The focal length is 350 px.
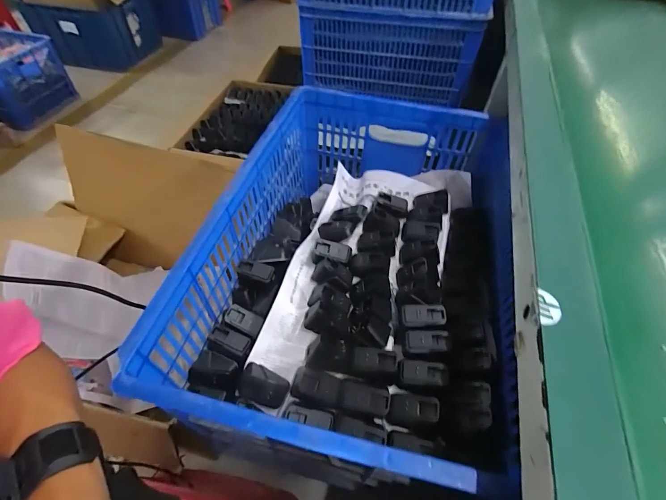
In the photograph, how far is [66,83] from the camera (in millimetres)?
1955

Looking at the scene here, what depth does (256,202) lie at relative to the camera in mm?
633

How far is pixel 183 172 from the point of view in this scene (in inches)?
34.55

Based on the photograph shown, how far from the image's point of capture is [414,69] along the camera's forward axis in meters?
1.100

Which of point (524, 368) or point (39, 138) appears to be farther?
point (39, 138)

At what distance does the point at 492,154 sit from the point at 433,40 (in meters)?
0.543

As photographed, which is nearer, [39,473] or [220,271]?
[39,473]

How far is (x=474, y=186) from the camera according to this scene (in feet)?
2.377

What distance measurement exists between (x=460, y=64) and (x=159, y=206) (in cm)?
99.0

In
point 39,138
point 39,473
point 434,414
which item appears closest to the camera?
point 39,473

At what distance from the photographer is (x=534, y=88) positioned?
2.013 feet

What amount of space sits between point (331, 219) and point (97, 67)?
2388 mm

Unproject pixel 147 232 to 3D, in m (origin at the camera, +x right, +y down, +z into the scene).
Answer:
(-0.541, -0.050, 1.009)

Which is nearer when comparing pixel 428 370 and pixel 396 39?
pixel 428 370

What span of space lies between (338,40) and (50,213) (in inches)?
38.50

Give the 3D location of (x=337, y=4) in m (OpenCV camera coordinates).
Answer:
(0.014, -0.724, 1.019)

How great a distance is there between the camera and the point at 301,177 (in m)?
0.872

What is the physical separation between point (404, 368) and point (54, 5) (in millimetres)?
2841

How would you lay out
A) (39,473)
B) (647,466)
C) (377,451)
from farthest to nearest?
(647,466)
(377,451)
(39,473)

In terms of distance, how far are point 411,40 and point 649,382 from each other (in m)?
1.211

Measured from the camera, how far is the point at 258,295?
62.1cm

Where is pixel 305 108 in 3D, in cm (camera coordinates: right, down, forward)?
(-6.1, -31.8, 77.4)

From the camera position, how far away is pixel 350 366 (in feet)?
1.546
